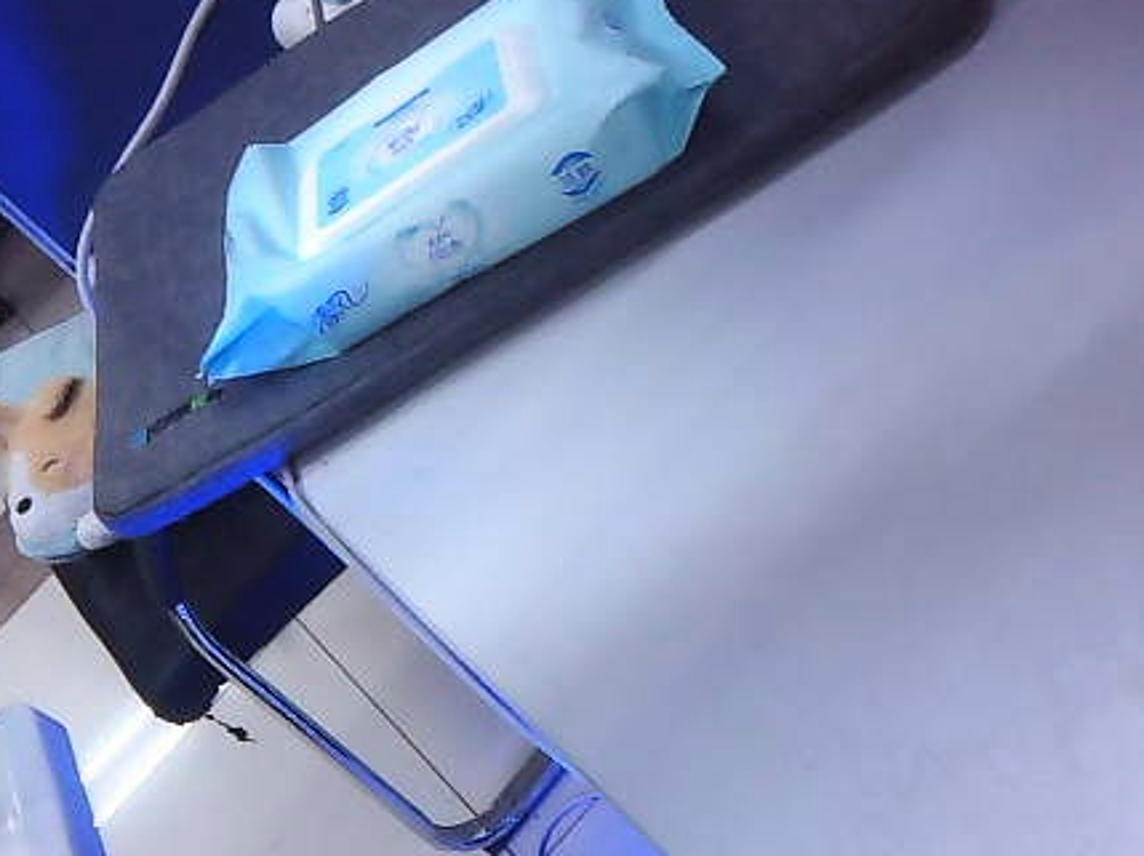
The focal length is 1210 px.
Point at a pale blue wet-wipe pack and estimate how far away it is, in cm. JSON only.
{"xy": [550, 100], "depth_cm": 44.4}
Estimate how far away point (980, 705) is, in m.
0.309
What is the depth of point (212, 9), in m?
0.730
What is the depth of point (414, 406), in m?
0.505
